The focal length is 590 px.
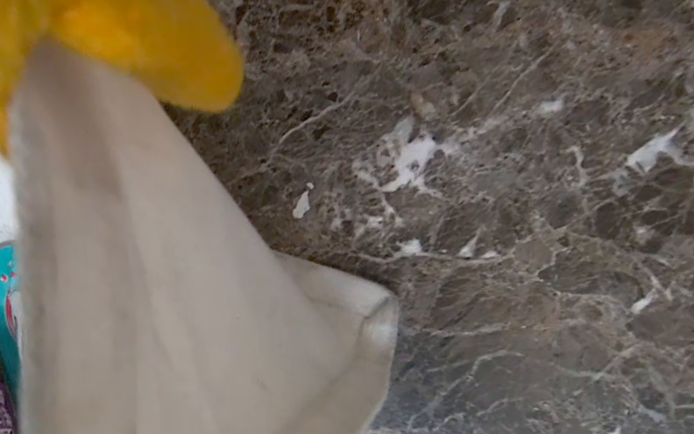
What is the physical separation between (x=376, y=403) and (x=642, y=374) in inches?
4.49

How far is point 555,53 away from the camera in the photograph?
0.914 feet

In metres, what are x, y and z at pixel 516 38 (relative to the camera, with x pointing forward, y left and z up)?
(0.276, -0.061, 0.065)

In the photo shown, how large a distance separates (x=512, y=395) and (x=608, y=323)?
4.6 centimetres

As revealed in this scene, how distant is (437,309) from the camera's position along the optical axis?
27.2 centimetres

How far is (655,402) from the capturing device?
0.935 feet

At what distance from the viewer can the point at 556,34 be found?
0.28 metres

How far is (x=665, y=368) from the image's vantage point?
0.28 metres

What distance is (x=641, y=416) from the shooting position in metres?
0.28

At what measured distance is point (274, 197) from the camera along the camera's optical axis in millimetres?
261

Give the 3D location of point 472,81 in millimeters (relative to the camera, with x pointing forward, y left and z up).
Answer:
(274, -46, 50)

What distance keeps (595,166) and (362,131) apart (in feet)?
0.30

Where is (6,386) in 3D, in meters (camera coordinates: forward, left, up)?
(0.215, 0.141, -0.066)

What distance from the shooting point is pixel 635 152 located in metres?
0.28

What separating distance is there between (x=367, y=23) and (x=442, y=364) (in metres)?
0.14

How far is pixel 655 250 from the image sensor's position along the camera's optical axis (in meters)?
0.28

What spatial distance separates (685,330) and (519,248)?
0.236 ft

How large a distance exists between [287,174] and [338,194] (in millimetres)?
23
